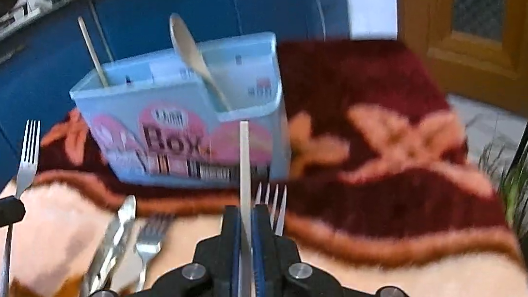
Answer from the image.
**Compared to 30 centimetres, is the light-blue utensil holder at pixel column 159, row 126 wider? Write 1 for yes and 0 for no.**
0

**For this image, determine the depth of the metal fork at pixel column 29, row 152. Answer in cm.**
Estimated at 19.3 centimetres.

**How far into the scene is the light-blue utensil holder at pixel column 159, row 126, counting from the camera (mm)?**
I'd say 237 millimetres.

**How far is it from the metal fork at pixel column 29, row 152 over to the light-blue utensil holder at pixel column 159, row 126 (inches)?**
Looks like 4.4 inches.

